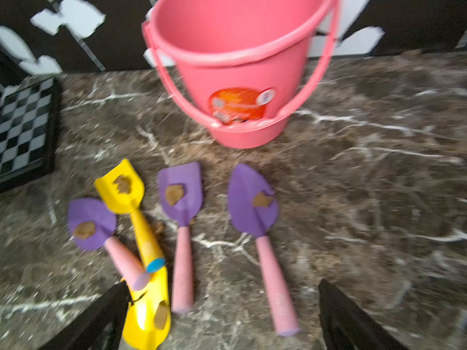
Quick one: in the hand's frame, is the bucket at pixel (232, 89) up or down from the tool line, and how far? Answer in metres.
up 0.074
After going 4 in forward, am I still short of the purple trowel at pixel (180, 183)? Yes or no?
yes
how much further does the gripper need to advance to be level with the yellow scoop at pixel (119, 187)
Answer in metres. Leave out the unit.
0.243
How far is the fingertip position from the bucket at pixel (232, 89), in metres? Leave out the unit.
0.194
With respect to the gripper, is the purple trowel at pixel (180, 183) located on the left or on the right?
left
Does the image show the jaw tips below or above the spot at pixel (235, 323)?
above
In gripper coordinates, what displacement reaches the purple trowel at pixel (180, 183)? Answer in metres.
left 0.070 / down 0.062 / forward 0.226
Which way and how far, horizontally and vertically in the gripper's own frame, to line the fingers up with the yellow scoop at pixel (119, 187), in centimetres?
left 18.3 / down 8.0
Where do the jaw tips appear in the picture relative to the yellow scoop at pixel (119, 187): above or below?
below
